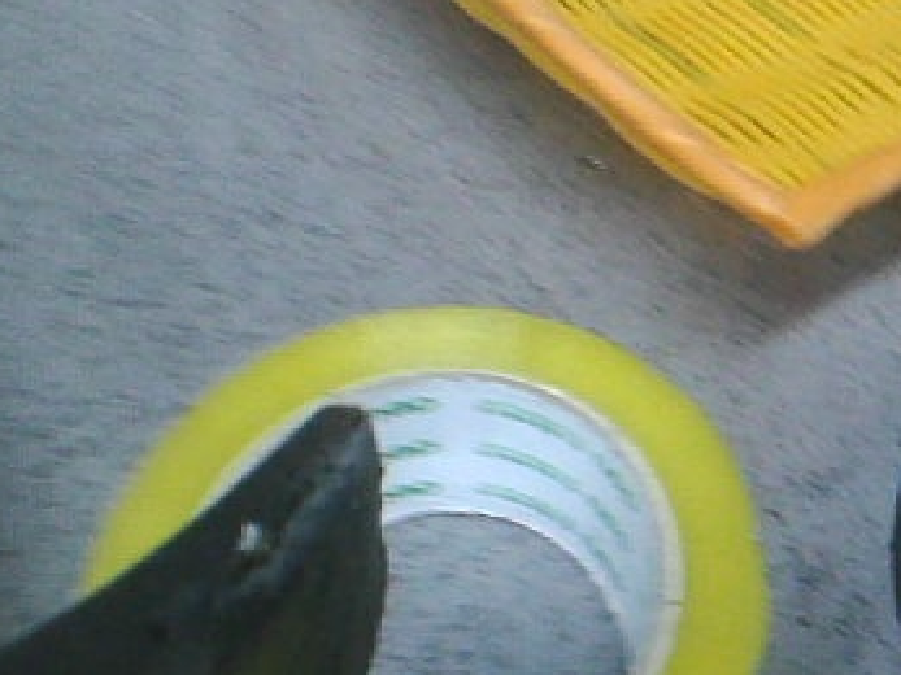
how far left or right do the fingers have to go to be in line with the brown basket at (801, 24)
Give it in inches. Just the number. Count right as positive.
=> +2.2
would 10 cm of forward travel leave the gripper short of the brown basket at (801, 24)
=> yes
